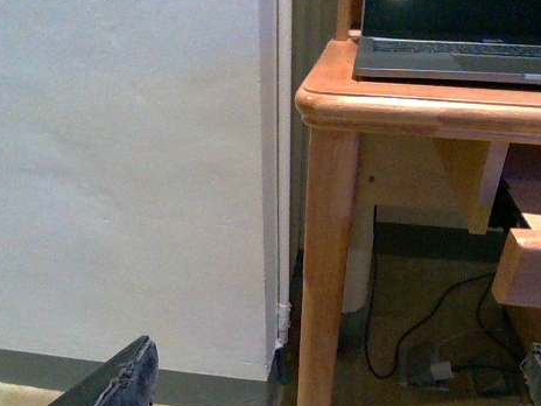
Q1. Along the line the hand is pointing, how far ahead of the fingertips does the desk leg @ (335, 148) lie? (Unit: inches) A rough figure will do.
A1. 11

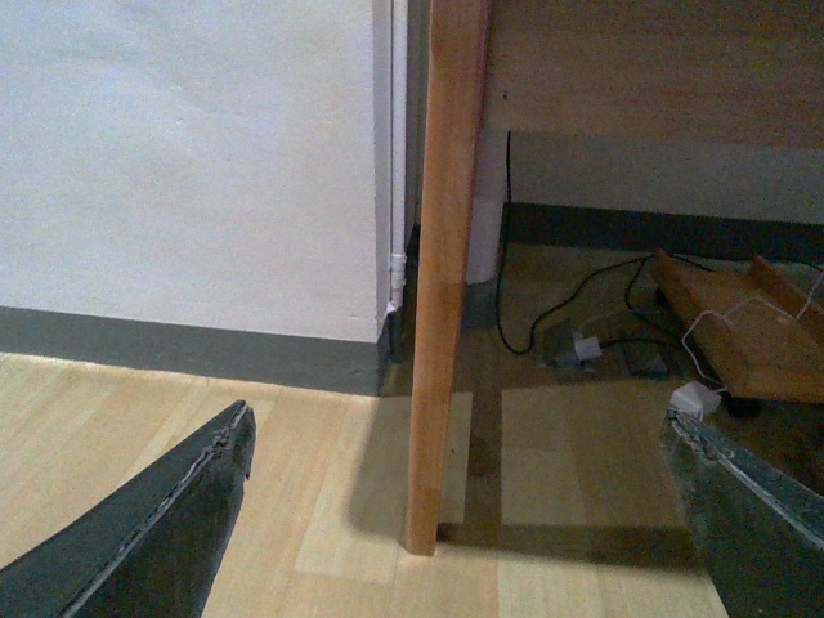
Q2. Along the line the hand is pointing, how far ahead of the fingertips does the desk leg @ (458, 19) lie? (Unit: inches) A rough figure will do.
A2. 12

